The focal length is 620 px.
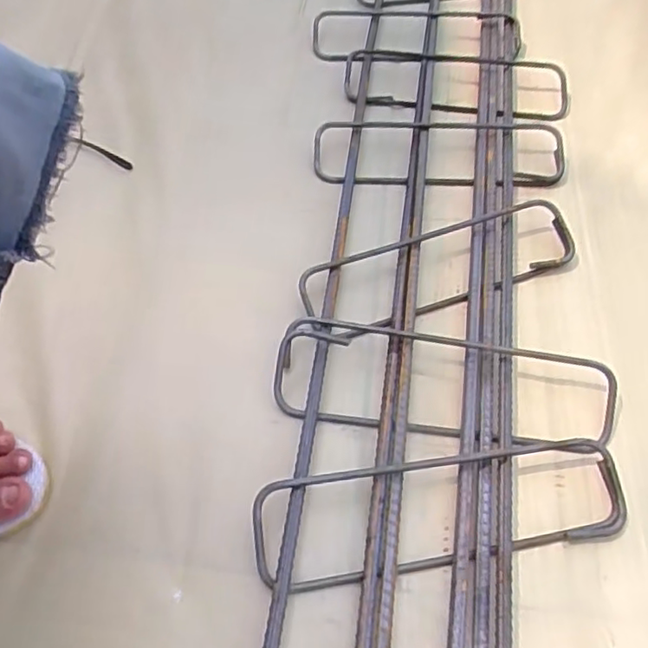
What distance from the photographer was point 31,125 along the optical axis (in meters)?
0.255

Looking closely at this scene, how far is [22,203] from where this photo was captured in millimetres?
265

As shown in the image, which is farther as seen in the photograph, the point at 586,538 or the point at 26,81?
the point at 586,538

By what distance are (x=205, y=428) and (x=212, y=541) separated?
0.107 m

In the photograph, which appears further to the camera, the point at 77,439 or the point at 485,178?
the point at 485,178

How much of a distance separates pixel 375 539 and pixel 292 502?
7.1cm

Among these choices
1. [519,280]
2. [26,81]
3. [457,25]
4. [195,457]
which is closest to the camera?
[26,81]

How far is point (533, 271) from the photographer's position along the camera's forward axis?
0.686 m

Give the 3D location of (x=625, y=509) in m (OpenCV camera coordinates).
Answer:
(0.250, 0.154, 0.514)

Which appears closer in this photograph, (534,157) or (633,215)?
(633,215)

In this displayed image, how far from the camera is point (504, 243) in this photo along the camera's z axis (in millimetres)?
693

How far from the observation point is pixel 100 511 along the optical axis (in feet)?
1.672

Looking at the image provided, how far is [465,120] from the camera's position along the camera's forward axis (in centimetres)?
82.5

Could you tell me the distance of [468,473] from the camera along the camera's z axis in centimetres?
51.9

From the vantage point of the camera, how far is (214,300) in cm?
62.8

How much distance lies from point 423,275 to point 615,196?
29.4 cm

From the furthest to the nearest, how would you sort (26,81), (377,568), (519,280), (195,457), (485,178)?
(485,178) > (519,280) > (195,457) > (377,568) > (26,81)

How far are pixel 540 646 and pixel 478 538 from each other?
0.086 meters

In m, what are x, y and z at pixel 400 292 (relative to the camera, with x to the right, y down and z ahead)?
(0.080, -0.033, 0.645)

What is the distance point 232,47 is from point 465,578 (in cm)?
70.3

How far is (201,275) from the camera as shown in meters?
0.642

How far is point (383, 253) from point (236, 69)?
0.380 meters

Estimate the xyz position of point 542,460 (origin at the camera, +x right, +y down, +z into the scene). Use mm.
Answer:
(194, 121, 549)
